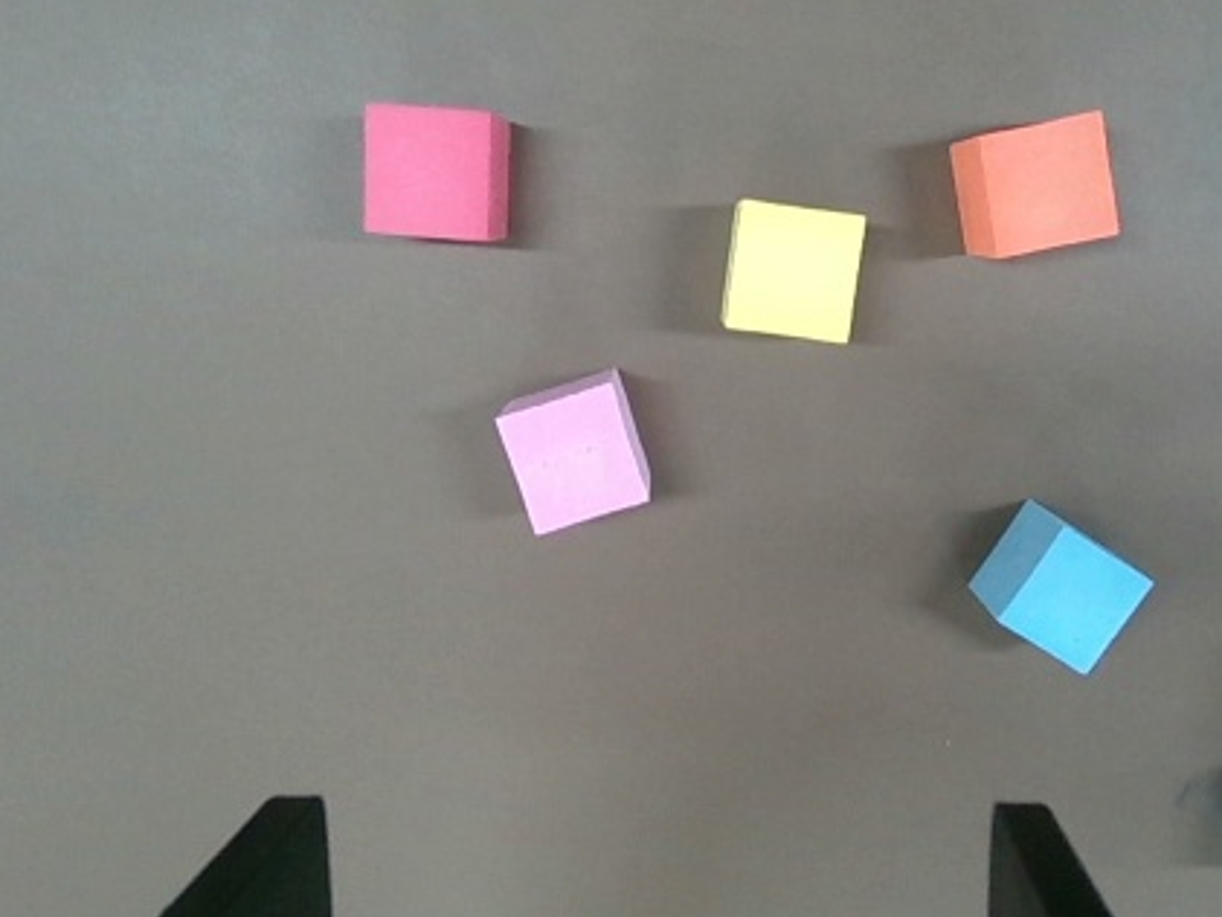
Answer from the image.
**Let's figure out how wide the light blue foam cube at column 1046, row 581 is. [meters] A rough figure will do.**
0.08 m

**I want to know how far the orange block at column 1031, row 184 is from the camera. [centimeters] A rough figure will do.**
54 cm

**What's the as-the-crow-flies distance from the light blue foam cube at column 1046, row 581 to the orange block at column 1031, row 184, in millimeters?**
201 mm

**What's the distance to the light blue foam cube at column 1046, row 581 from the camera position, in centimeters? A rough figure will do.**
58 cm

